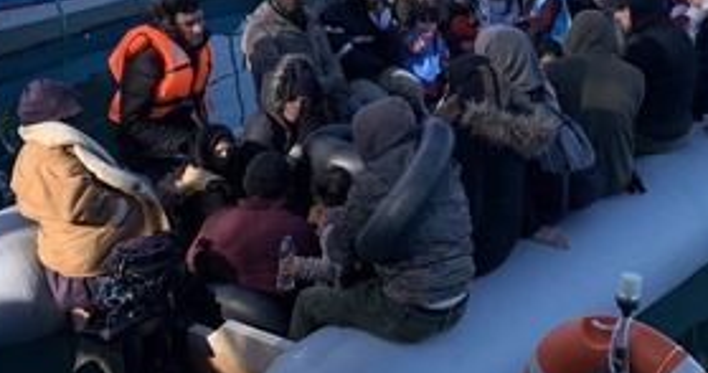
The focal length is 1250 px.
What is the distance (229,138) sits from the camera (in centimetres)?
648

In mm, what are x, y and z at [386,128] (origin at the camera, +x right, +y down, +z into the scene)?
(126, -222, 4734)

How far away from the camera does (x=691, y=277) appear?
7.02 meters

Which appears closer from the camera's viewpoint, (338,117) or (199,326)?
(199,326)

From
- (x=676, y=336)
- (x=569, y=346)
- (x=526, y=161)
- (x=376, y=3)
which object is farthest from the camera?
(x=376, y=3)

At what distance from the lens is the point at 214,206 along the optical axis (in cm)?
639

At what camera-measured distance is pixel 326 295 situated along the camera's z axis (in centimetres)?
537

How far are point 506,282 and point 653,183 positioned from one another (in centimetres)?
144

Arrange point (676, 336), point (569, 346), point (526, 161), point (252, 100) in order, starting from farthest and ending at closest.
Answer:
1. point (252, 100)
2. point (676, 336)
3. point (526, 161)
4. point (569, 346)

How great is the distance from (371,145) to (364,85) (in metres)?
2.82

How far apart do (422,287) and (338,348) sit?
1.44 ft

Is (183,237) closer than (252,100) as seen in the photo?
Yes

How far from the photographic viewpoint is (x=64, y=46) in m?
12.7

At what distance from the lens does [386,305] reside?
17.0 ft

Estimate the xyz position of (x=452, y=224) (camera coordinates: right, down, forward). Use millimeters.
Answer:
(391, 149, 4910)

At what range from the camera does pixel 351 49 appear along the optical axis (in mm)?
7846

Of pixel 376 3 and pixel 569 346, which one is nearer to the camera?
pixel 569 346

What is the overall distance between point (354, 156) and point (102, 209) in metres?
1.18

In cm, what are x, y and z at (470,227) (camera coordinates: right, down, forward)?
(48, 17, 507)

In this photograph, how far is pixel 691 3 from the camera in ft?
24.3

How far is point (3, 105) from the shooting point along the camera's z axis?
35.9 feet

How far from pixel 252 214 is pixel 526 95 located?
4.53 ft

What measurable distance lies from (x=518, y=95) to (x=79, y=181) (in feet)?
6.58
